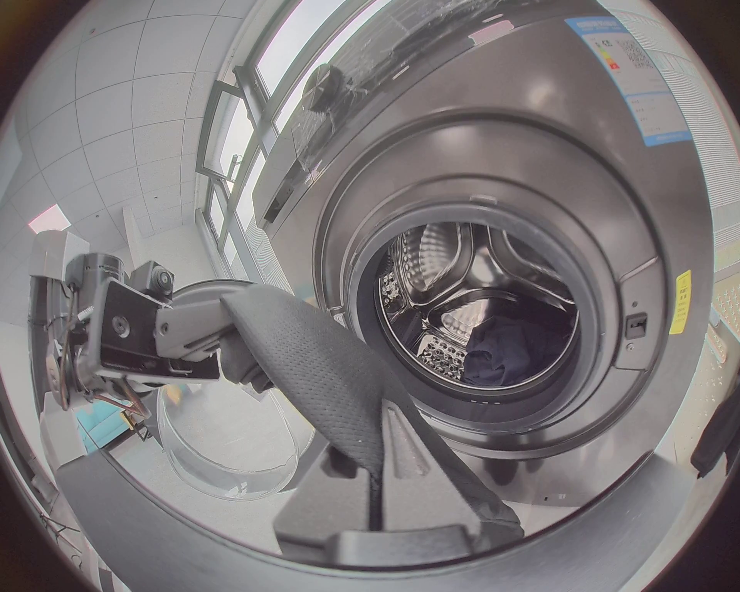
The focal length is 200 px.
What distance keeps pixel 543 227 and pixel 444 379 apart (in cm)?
31.1

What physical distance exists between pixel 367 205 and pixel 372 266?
8.2 cm

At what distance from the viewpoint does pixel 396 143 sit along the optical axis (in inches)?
6.21

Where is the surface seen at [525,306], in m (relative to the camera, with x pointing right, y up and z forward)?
(0.346, -0.023, 0.377)

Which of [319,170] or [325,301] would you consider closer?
[319,170]

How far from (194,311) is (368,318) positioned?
0.849ft

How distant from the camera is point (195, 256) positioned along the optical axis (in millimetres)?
2894

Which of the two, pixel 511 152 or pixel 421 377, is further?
pixel 421 377

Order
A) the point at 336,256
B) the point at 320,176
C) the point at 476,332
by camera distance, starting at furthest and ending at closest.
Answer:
the point at 476,332 > the point at 336,256 > the point at 320,176

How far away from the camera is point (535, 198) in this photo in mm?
115

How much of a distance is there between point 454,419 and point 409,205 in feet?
1.02

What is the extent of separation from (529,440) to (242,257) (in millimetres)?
3091

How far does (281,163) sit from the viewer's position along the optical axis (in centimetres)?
25.1

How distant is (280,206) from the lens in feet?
0.99

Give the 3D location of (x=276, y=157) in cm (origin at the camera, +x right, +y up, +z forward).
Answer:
(-14.6, 21.7, 25.8)

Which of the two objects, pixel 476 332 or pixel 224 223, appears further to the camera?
pixel 224 223

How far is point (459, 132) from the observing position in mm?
123

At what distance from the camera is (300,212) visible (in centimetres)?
27.6

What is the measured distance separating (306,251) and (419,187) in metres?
0.21

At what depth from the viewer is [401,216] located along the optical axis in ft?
0.62

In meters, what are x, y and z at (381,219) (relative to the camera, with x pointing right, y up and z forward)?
(0.013, 0.083, 0.211)

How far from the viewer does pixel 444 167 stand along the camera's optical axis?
149mm

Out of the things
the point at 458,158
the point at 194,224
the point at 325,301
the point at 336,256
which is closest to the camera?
the point at 458,158
